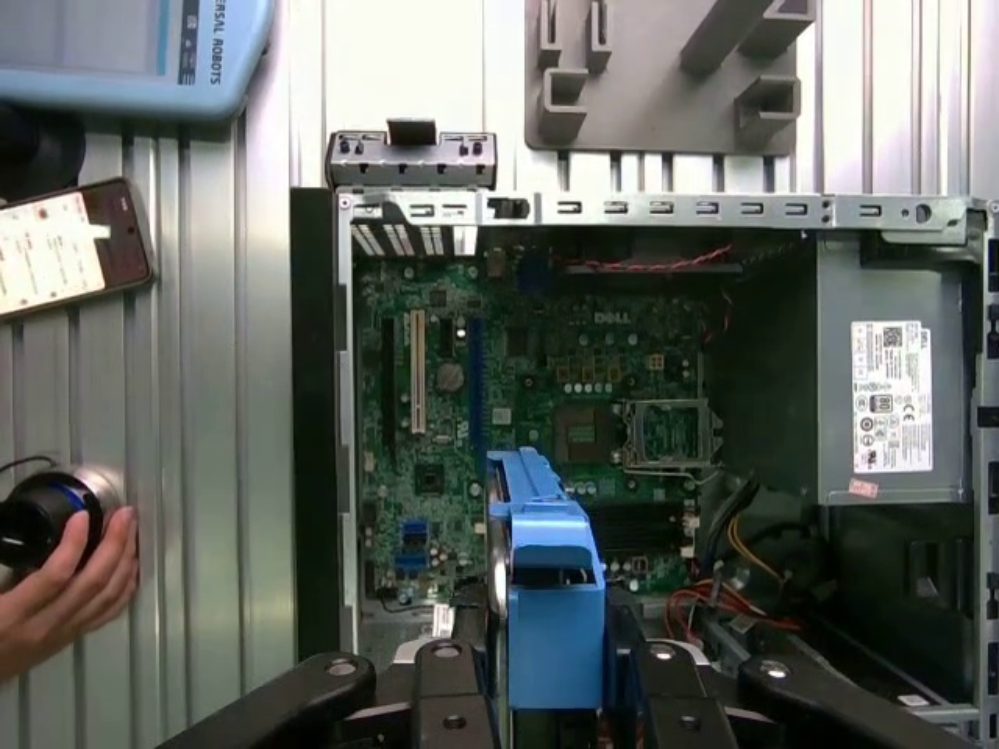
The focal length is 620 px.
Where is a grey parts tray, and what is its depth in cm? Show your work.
Pixel: (692, 77)
Edge pixels: (526, 78), (796, 78)
Span in the image = 796 - 526 = 270 px
Real span ≈ 18.9 cm
Distance = focal length · real span / span in the image = 620 · 18.9 / 270 = 43.4 cm
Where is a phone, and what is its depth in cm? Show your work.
Pixel: (74, 245)
Edge pixels: (56, 193), (81, 300)
Span in the image = √((81 - 56)² + (300 - 193)²) = 110 px
Real span ≈ 7.7 cm
Distance = focal length · real span / span in the image = 620 · 7.7 / 110 = 43.4 cm
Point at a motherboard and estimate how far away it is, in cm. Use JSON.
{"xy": [484, 358], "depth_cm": 44.1}
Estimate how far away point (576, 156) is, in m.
0.462
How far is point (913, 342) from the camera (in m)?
0.313
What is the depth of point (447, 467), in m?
0.441
